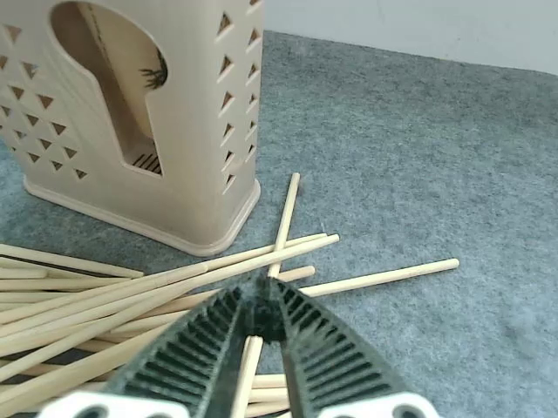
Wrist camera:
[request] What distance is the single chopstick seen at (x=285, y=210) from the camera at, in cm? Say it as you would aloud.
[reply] twenty-four centimetres
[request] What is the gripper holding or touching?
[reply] Its fingertips seem to be closed at a thin, pale stick, though it's hard to tell if they grip it.
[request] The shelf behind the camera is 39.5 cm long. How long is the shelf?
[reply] 39.5 cm
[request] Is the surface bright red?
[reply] No, it's grey.
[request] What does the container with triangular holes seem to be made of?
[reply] It seems to be made of plastic.
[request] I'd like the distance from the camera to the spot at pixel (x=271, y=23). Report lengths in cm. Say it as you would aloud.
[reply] forty-two centimetres
